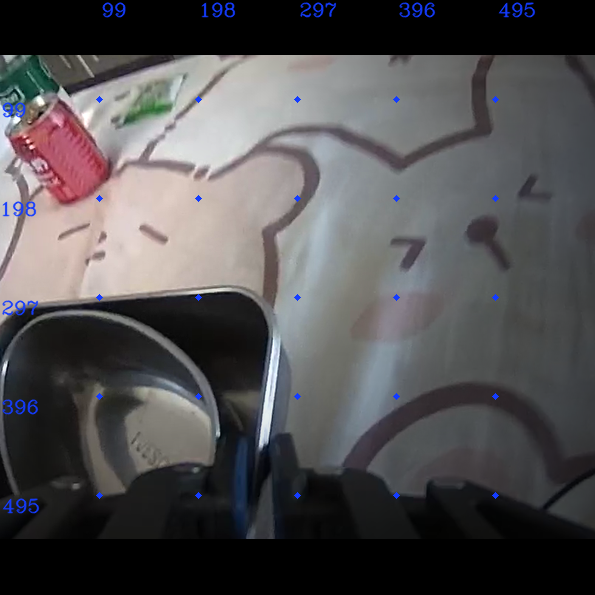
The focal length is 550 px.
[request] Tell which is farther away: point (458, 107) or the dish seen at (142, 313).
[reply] point (458, 107)
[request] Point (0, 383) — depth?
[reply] 183 mm
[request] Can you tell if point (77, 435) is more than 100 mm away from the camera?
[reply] yes
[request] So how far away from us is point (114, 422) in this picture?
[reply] 200 mm
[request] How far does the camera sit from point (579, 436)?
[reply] 223 mm
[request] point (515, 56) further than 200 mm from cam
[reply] yes
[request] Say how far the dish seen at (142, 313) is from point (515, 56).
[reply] 369 mm
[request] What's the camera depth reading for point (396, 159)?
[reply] 365 mm
